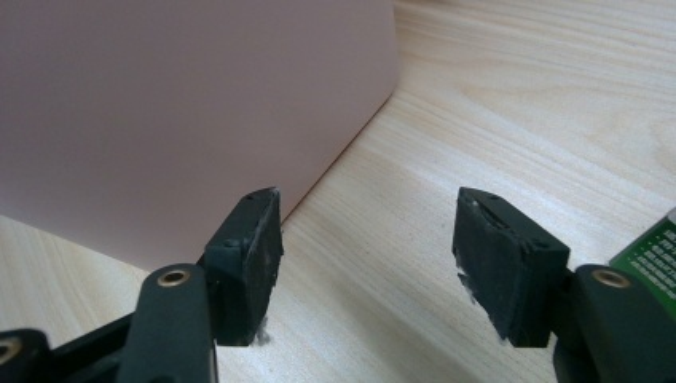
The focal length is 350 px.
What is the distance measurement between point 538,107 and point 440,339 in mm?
109

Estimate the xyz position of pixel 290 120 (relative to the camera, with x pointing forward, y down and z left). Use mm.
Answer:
(129, -26, 17)

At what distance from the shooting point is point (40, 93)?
0.070 metres

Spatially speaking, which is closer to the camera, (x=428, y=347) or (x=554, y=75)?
(x=428, y=347)

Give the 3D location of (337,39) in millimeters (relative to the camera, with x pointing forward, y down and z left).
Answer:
(129, -57, 0)

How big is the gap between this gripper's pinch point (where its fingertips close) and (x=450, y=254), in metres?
0.042

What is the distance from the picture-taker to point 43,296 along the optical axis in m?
0.170

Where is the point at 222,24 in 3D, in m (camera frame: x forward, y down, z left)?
(0.093, -0.045, 0.031)

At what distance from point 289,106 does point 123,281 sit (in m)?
0.117

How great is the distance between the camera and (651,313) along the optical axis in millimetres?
54

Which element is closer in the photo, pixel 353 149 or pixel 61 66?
pixel 61 66

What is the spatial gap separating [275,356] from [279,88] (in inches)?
3.83

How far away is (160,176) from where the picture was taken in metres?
0.099

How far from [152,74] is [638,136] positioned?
0.564 ft

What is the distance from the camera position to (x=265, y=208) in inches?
3.41

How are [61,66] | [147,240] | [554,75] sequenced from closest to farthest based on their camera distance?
[61,66], [147,240], [554,75]

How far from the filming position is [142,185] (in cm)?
9.6

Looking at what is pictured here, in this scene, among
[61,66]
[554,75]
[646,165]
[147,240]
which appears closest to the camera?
[61,66]

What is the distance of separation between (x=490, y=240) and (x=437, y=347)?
5.7 cm

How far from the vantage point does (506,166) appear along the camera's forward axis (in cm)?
14.3

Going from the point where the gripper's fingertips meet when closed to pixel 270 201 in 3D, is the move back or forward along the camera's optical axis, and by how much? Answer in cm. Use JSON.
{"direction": "back", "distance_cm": 2.2}

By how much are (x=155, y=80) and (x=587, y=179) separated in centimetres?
15.0

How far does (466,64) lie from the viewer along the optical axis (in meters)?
0.176

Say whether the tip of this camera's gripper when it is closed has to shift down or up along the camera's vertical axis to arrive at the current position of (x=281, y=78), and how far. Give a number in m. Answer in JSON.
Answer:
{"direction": "up", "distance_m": 0.044}

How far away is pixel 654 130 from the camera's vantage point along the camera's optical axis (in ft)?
0.443

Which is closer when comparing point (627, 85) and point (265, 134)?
point (265, 134)

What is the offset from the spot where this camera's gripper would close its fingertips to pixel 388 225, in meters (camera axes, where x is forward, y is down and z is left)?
(0.031, 0.008, -0.012)
